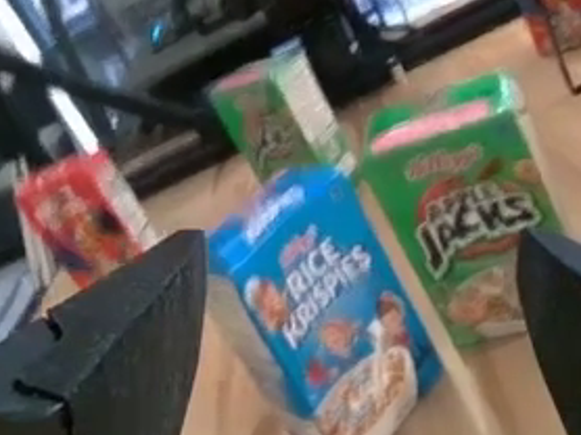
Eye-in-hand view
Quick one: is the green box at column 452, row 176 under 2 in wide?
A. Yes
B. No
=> B.
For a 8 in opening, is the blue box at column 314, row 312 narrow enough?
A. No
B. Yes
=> B.
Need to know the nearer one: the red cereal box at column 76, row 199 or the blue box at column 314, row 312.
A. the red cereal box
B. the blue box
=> B.
